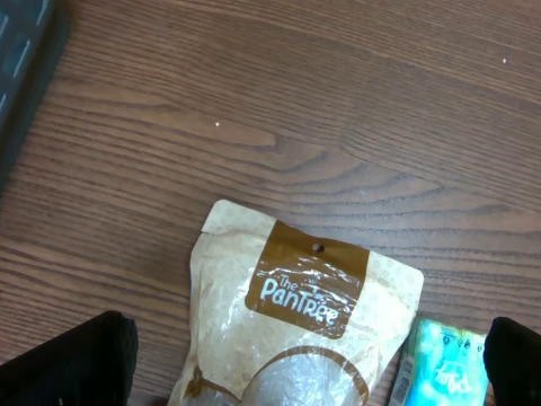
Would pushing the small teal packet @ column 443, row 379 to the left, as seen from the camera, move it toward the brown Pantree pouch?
Yes

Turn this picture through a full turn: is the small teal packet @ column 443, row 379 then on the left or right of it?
Right

